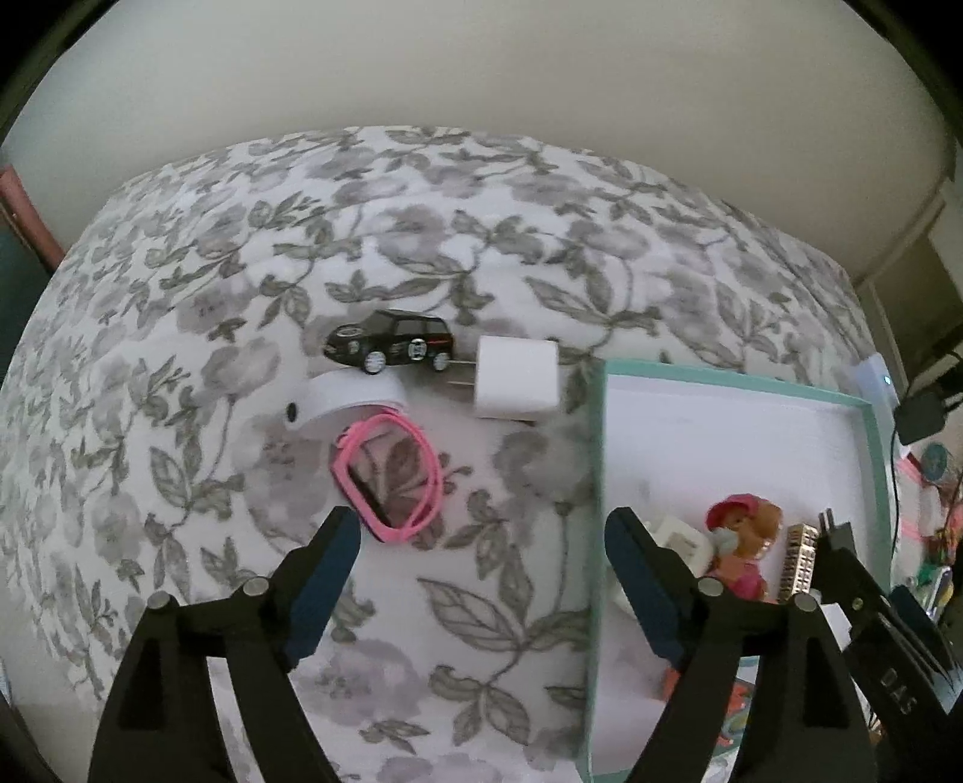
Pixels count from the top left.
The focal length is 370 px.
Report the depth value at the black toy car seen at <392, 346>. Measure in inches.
About 7 in.
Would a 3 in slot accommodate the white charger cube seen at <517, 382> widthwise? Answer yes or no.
Yes.
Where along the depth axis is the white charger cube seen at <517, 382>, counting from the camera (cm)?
About 19 cm.
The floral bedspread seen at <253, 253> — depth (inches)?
About 10 in.
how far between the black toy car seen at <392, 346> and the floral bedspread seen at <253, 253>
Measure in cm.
About 20 cm.
